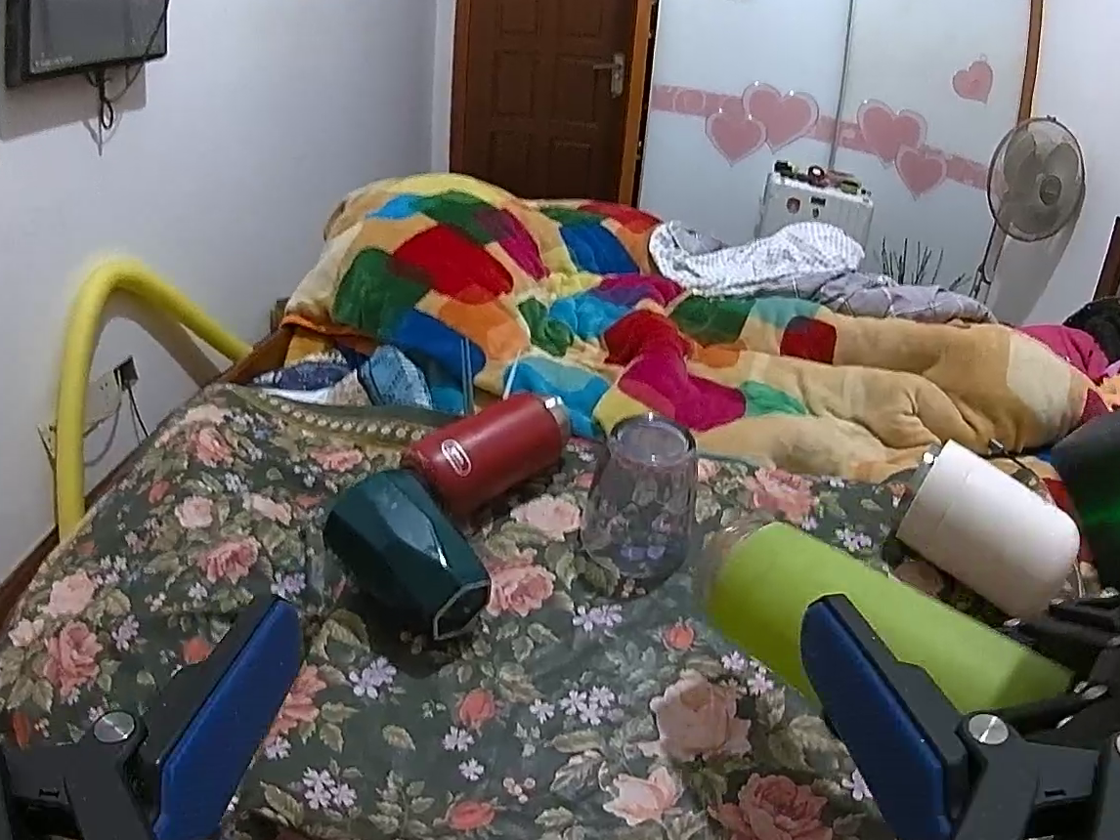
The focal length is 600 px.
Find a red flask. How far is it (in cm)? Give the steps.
Pixel: (482, 455)
Edges: (472, 415), (514, 487)
Apparent size = √((514 − 472)² + (487 − 415)²) = 83 px
True size ≈ 5.7 cm
Depth = focal length × true size / apparent size = 600 × 5.7 / 83 = 41.2 cm
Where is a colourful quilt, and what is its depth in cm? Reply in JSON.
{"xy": [498, 287], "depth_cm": 83.4}
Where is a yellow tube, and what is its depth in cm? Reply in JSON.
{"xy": [123, 274], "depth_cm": 103.6}
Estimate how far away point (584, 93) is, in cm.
246.8
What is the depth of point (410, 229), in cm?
85.8
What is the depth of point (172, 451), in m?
0.506
